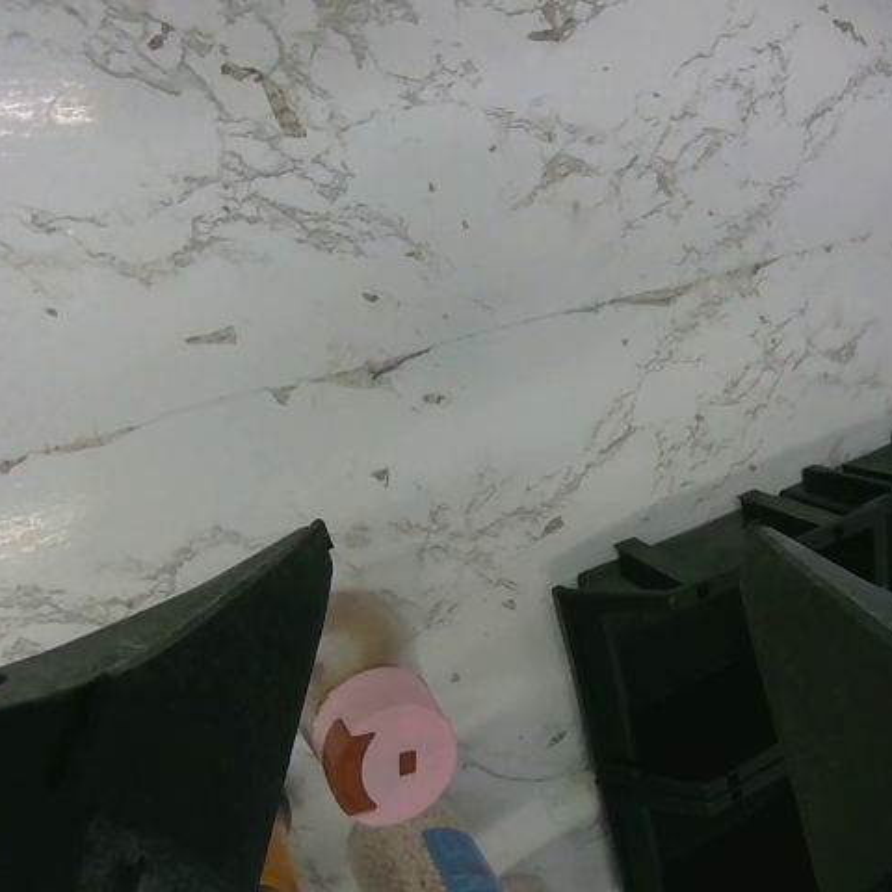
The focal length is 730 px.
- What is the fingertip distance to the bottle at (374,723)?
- 14.2 cm in a straight line.
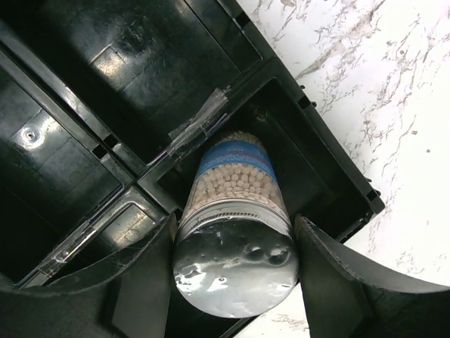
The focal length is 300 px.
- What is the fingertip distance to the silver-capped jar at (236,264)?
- 2.7 cm in a straight line.
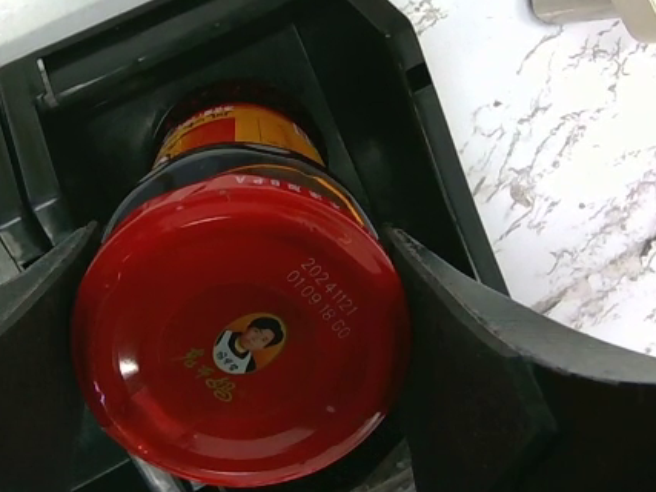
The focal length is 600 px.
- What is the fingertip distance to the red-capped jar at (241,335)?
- 4.1 cm in a straight line.
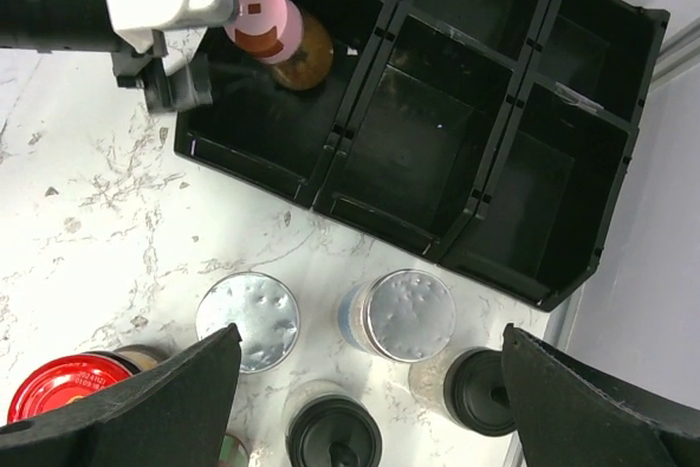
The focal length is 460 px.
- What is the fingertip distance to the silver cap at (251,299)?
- 12.8 cm in a straight line.
